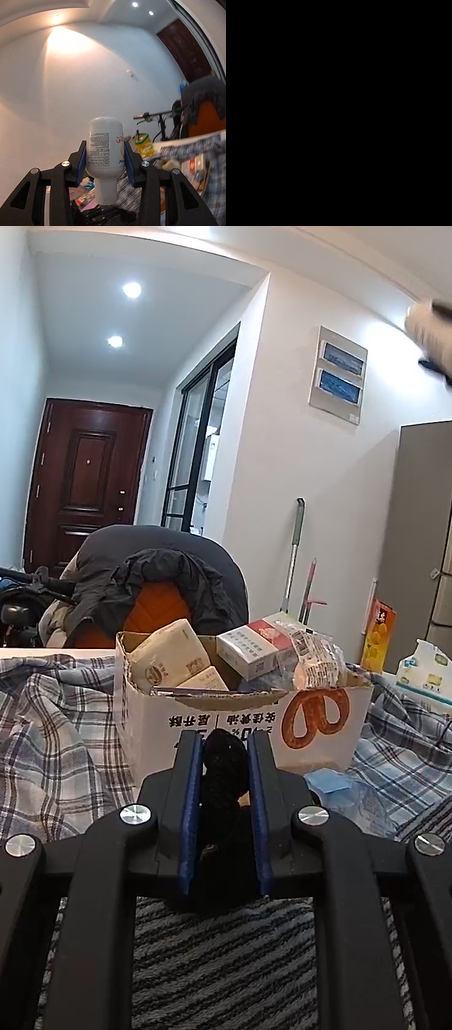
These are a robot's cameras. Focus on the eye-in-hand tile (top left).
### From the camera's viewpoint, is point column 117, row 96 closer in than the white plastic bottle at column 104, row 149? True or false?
false

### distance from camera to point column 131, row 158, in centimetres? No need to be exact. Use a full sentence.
From the viewpoint of this photo, point column 131, row 158 is 9 centimetres away.

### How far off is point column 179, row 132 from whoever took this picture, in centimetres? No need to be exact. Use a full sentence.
From the viewpoint of this photo, point column 179, row 132 is 102 centimetres away.

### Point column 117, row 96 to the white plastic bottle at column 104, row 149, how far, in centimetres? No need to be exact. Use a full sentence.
The direct distance between point column 117, row 96 and the white plastic bottle at column 104, row 149 works out to 115 centimetres.

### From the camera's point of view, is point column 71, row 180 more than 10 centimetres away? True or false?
false

